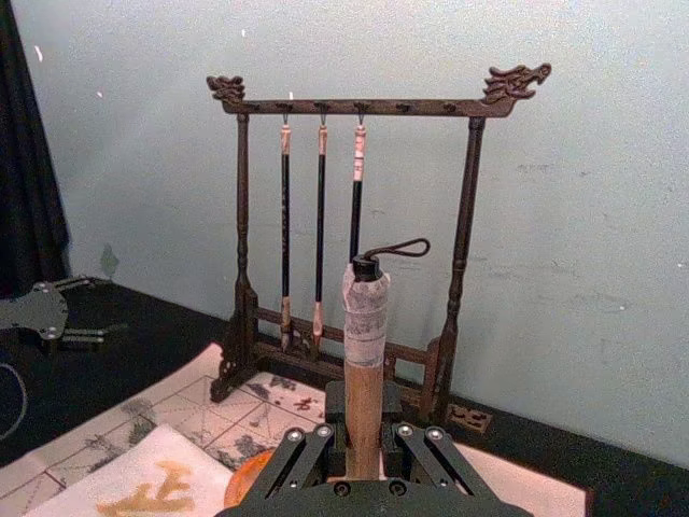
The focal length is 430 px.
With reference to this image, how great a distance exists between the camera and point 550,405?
1.599 feet

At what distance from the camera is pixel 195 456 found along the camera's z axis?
0.41 metres

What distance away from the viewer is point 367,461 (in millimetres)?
144

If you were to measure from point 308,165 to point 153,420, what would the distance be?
0.37 m

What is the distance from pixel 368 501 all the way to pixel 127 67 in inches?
31.99

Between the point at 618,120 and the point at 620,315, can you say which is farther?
the point at 620,315

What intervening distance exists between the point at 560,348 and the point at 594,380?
48mm

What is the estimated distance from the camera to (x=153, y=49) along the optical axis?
67.2 centimetres

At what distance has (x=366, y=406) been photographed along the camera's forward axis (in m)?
0.13

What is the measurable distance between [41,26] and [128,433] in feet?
2.63

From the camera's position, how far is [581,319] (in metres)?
0.45

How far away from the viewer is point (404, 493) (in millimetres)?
99

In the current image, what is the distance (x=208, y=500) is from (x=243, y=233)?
0.893 ft

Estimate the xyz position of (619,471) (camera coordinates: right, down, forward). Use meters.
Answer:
(0.278, 0.213, 0.421)

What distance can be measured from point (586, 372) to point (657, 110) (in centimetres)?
27.0

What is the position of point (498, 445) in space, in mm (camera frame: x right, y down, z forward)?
(167, 199, 450)

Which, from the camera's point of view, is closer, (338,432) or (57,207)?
(338,432)

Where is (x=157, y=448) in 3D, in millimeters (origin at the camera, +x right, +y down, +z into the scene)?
(-185, 191, 422)

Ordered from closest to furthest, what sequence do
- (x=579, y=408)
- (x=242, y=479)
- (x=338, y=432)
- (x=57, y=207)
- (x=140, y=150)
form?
(x=338, y=432), (x=242, y=479), (x=579, y=408), (x=140, y=150), (x=57, y=207)

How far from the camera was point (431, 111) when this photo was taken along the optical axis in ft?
1.19

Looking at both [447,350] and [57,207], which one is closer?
[447,350]

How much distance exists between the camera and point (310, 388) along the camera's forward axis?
0.54m

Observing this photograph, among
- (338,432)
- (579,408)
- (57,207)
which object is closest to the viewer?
(338,432)
